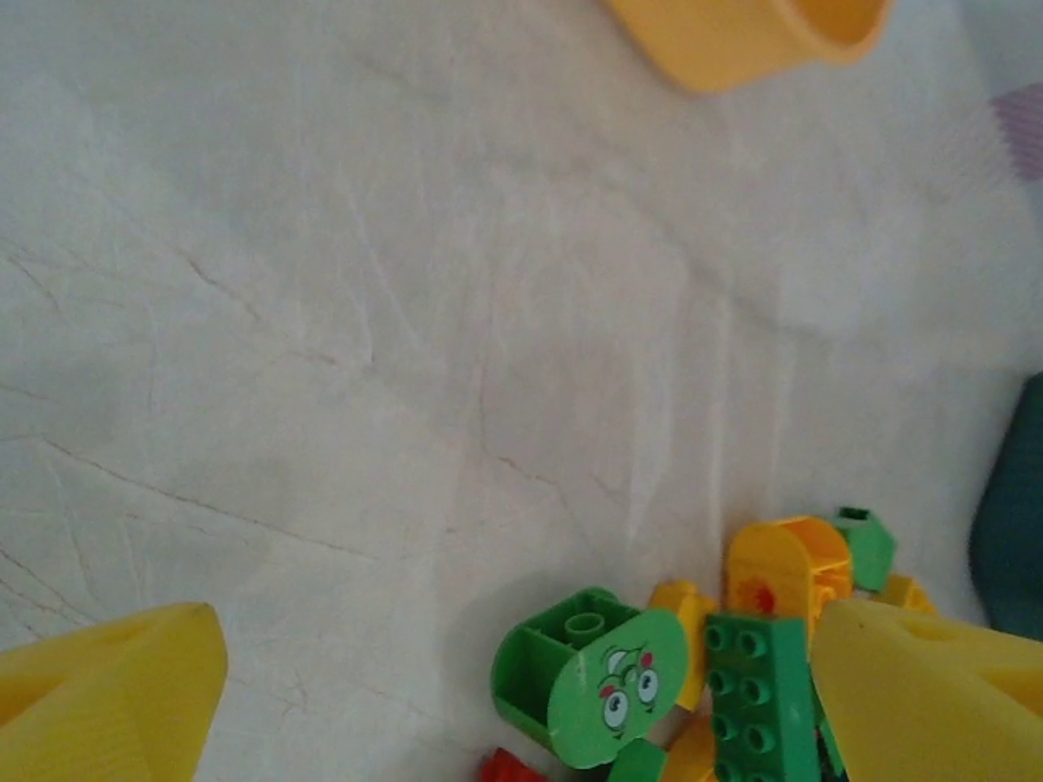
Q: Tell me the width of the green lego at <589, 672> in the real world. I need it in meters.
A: Roughly 0.054 meters
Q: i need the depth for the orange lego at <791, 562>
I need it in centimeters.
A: Roughly 25.5 centimeters
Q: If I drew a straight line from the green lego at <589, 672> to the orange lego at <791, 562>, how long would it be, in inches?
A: Roughly 4.2 inches
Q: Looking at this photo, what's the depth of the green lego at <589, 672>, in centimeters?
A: Roughly 19.5 centimeters
